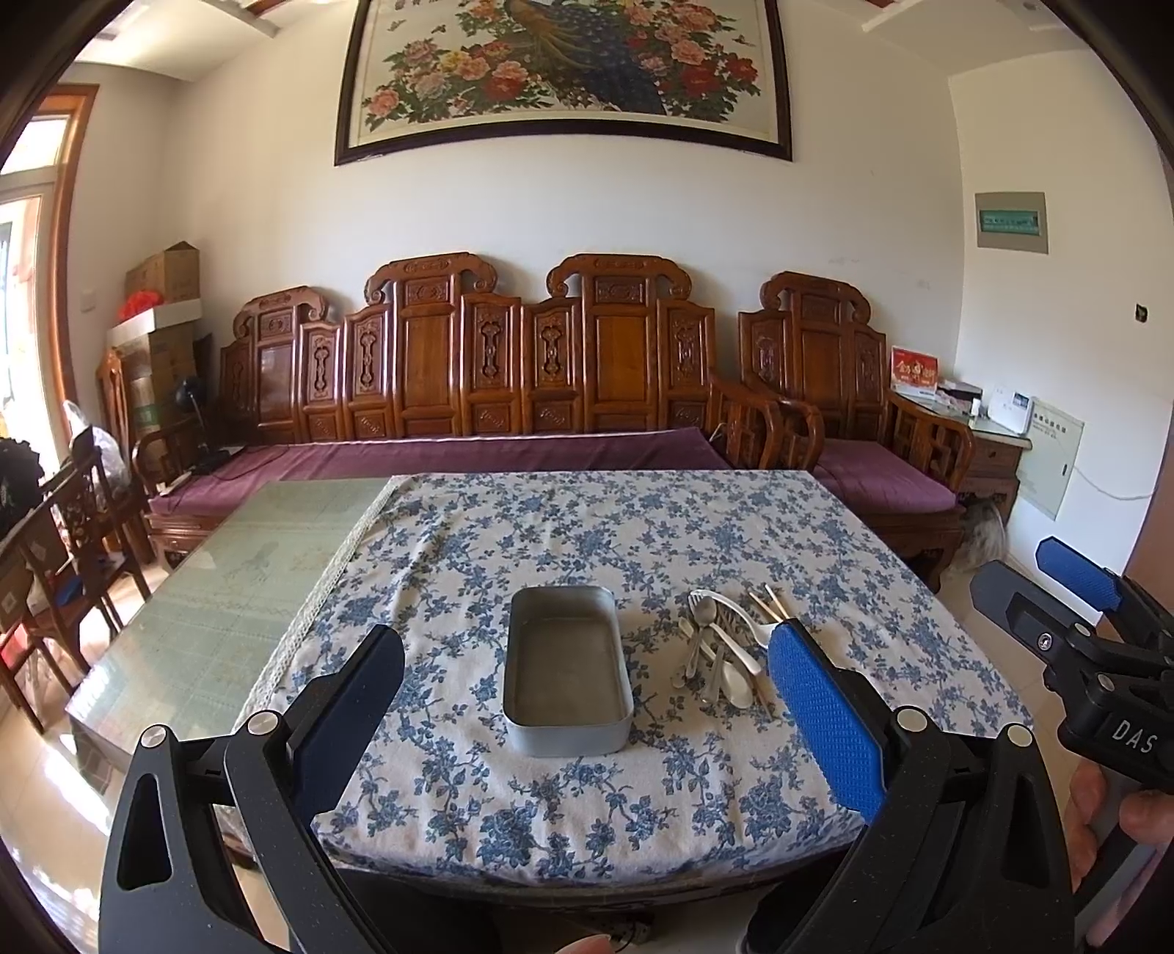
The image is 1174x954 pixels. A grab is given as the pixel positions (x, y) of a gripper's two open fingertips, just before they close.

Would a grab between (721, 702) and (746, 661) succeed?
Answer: No

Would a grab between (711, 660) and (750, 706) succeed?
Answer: Yes

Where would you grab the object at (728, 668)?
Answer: [[718, 666], [748, 698]]

